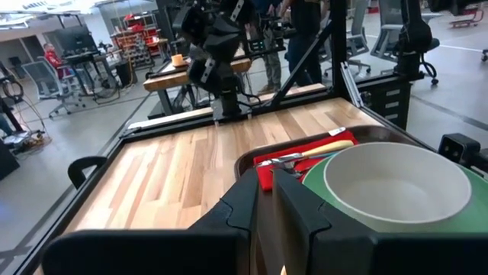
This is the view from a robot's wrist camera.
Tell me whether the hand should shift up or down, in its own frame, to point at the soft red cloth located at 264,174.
It's down in the gripper's frame.
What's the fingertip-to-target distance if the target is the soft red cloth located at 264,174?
Looks like 39.6 cm.
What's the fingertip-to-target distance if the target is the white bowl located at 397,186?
Looks like 36.5 cm.
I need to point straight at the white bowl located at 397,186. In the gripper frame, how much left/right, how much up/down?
Move 22.9 cm right and 14.7 cm down.
